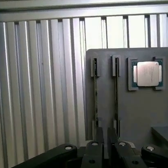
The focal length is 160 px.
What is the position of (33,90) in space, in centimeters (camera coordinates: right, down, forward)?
(-9.5, 1.2, 30.5)

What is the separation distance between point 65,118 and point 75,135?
3.8cm

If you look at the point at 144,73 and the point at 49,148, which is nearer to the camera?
the point at 144,73

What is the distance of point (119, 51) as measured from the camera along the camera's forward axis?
28.6cm

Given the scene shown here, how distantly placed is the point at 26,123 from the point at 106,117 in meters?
0.150

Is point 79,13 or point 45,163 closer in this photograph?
point 45,163

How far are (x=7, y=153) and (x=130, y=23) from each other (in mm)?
336

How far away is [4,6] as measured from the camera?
0.979 feet

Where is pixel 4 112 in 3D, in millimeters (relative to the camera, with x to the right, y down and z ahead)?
(-149, 53, 308)

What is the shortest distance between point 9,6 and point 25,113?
0.198 meters

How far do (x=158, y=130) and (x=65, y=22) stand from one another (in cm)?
25.4

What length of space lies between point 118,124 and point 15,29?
10.13 inches

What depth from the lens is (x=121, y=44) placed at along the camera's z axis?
29.2 centimetres

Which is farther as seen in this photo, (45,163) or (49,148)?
(49,148)

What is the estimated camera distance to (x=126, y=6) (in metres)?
0.291

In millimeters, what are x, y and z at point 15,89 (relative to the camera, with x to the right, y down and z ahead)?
(-127, 11, 306)

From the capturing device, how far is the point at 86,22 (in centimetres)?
29.5

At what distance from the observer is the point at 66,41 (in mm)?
299

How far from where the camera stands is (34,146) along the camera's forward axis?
30.6cm

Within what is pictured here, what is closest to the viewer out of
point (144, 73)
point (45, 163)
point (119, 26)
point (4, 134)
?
point (45, 163)

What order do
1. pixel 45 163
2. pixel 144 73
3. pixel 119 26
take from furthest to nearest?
1. pixel 119 26
2. pixel 144 73
3. pixel 45 163

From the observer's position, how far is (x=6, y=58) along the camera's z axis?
12.01 inches

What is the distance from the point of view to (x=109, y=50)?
28.7 cm
